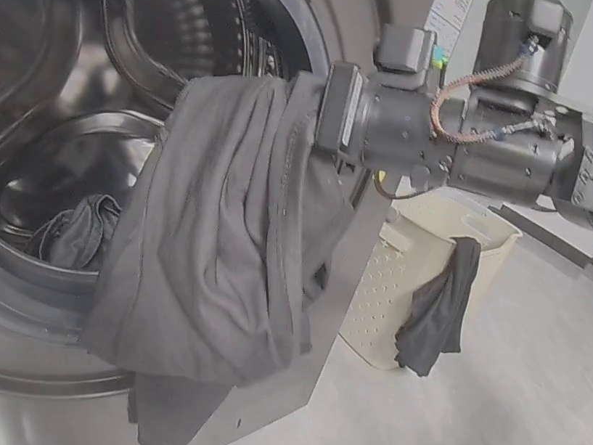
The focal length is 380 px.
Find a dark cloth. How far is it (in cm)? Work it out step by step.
Pixel: (438, 311)
Edge pixels: (414, 373), (472, 237)
Size in the image = √((472 - 414)² + (373 - 237)²) = 148 px
Actual size ≈ 28.1 cm
Depth = focal length · actual size / size in the image = 380 · 28.1 / 148 = 72.1 cm
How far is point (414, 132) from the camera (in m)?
0.210
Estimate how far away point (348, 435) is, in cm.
65.6
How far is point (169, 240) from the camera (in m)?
0.239
